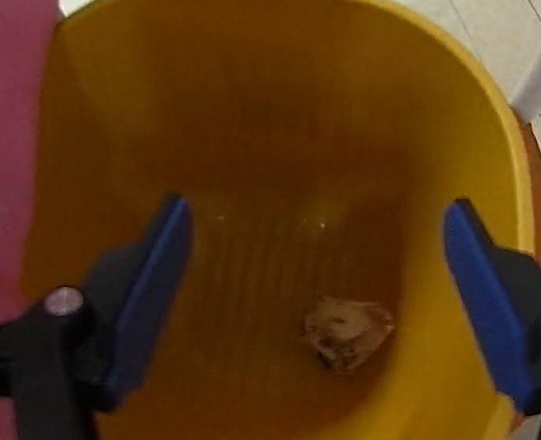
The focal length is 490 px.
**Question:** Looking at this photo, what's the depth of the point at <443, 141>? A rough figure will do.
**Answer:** 20 centimetres

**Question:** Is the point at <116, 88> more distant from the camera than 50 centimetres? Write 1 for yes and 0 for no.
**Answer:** 0

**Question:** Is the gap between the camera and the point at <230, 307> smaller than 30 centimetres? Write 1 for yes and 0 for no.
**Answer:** 0

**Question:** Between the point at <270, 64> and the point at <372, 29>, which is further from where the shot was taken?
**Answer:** the point at <270, 64>

